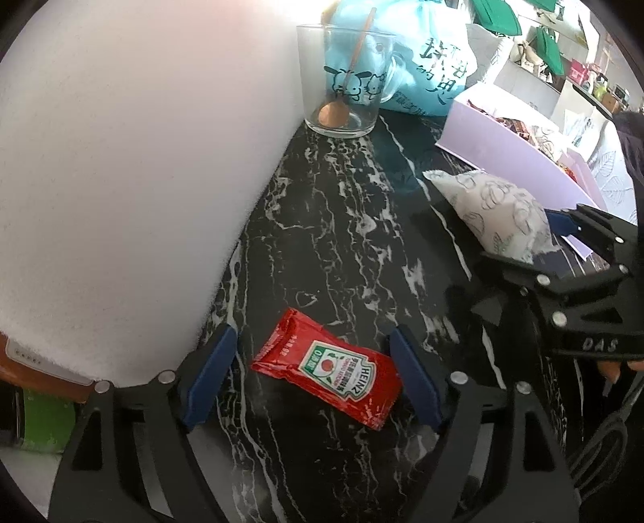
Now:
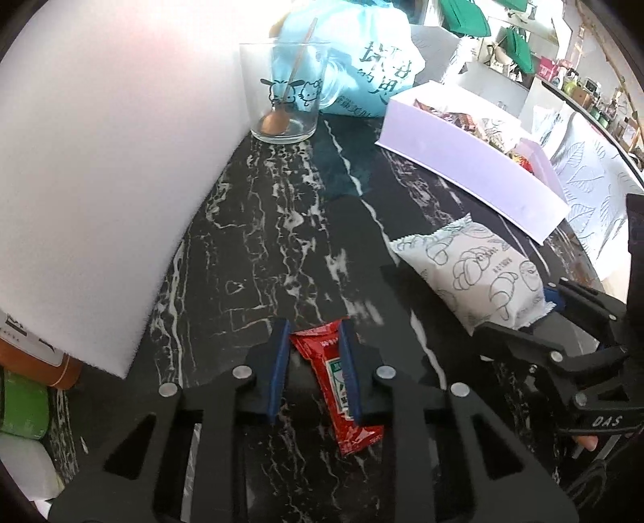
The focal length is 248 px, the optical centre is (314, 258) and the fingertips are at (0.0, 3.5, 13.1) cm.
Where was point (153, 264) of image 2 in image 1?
[208, 270]
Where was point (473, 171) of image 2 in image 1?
[528, 179]
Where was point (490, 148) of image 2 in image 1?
[544, 157]
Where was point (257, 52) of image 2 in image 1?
[316, 36]
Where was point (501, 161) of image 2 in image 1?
[554, 171]
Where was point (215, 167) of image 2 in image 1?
[270, 159]
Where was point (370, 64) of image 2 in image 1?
[431, 61]
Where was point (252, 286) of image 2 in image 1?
[326, 298]
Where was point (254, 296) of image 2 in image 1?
[329, 310]
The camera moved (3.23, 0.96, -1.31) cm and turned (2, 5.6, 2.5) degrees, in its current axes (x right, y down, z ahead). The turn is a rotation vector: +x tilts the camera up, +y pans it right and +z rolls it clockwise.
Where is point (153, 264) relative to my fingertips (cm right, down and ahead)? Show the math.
Match in image 1: (208, 270)
Lens distortion: too large to triangulate
Estimated depth ≈ 13.2 cm
Right of the camera ≈ -10.1 cm
Down from the camera ≈ 0.4 cm
From the fingertips = (right, down, depth) - fingertips = (-10.1, 0.4, 13.2) - (0.0, 3.5, 13.1) = (-10.1, -3.1, 0.1) cm
Between the fingers? no
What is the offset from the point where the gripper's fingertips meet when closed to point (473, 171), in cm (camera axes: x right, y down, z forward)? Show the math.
Match in image 1: (528, 179)
Lens distortion: too large to triangulate
Estimated depth ≈ 19.7 cm
Right of the camera ≈ 15.7 cm
Down from the camera ≈ -8.6 cm
From the fingertips = (right, down, depth) - fingertips = (15.7, -8.6, 19.7) - (0.0, 3.5, 13.1) = (15.7, -12.1, 6.6) cm
Between the fingers? no
